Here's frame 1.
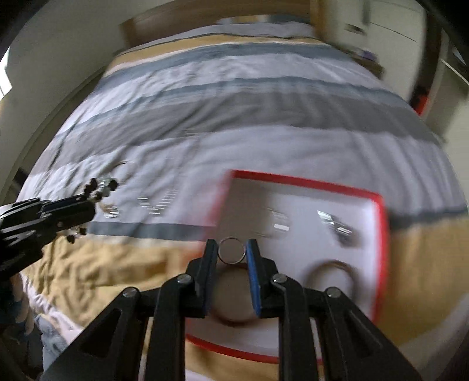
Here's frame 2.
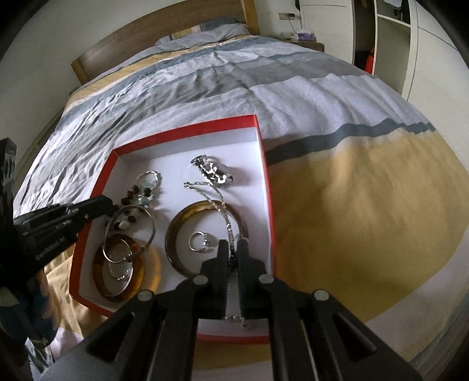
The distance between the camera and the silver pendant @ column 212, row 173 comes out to 7.4 in.
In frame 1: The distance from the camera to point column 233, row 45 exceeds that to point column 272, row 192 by 20.6 in.
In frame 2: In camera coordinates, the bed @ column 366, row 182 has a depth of 5.5 in.
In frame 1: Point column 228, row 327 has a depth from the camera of 6.4 in.
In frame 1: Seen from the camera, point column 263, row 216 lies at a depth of 8.8 in.
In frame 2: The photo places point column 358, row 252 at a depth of 4.5 in.
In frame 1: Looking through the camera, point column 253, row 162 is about 10.6 in away.
